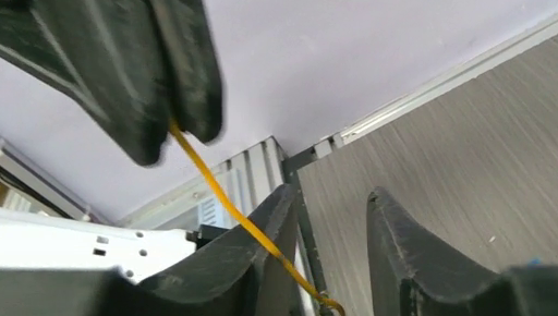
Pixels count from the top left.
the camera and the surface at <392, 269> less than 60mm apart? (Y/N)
N
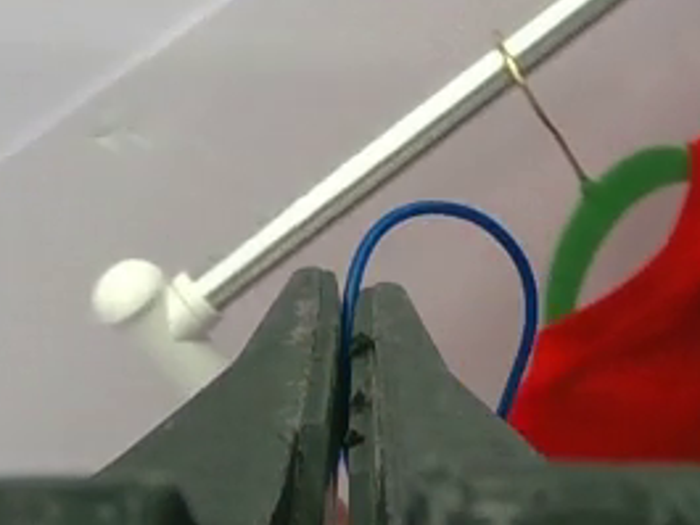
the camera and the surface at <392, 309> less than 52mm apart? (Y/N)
N
